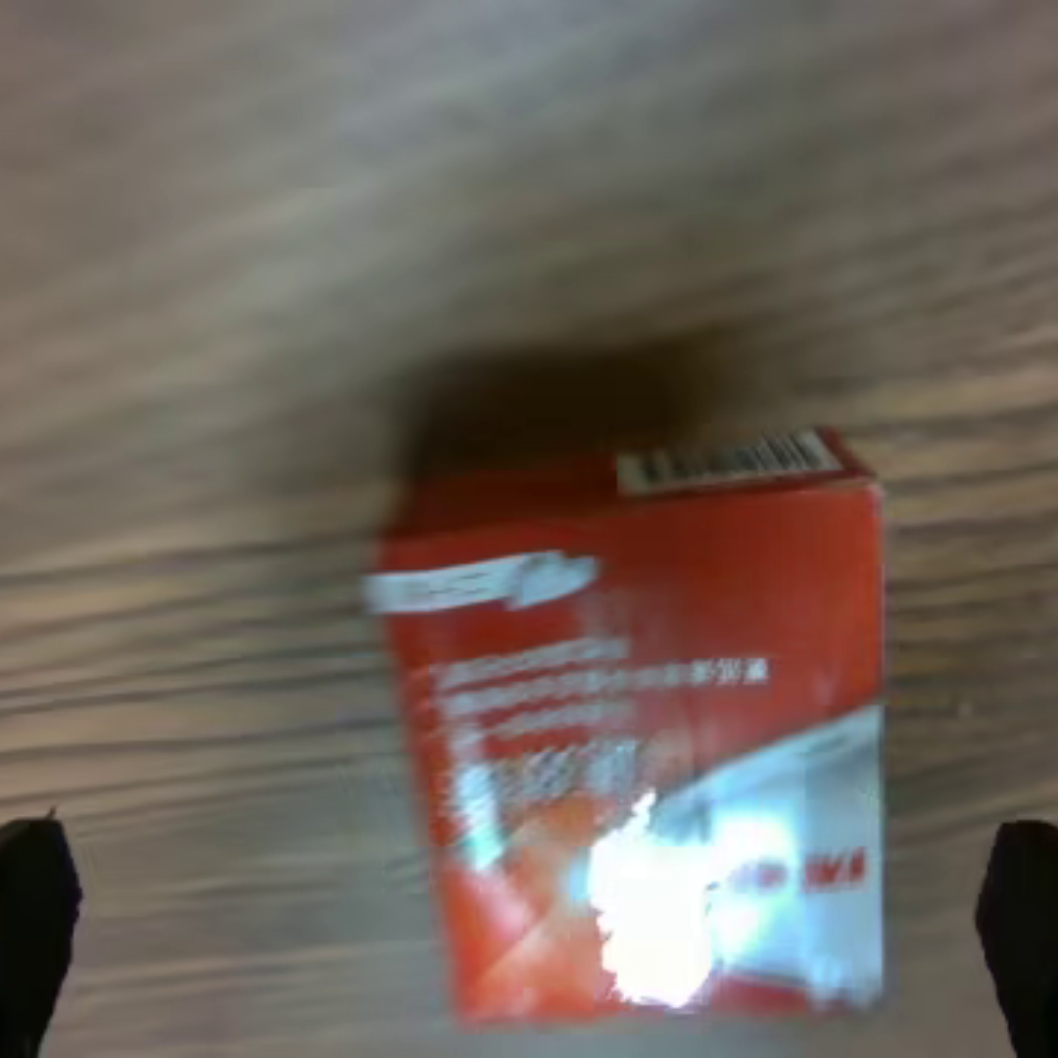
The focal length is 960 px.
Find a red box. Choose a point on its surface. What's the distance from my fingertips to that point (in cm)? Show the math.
Where the fingertips would meet: at (512, 875), depth ≈ 9.5 cm
Red box: at (624, 598), depth ≈ 12.9 cm
Forward = object depth − fingertip depth = 12.9 − 9.5 = 3.4 cm
Right of the fingertips ≈ 1.5 cm
Down from the fingertips ≈ -2.5 cm
Total distance = √(forward² + right² + down²) = √(3.4² + 1.5² + (-2.5)²) = 4.5 cm
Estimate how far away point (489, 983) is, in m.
0.15
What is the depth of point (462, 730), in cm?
13.6
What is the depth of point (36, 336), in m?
0.15
